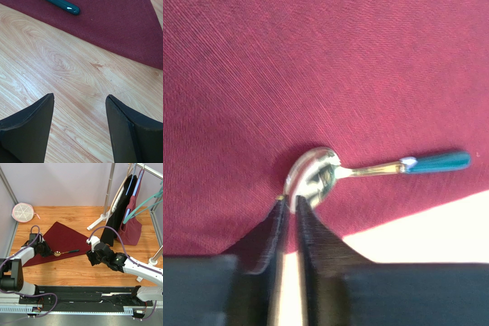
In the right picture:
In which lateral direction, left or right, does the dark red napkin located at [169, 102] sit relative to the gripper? left
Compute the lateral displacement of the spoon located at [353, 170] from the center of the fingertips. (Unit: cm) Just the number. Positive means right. 4.0
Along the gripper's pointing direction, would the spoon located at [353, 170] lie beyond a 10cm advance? nope
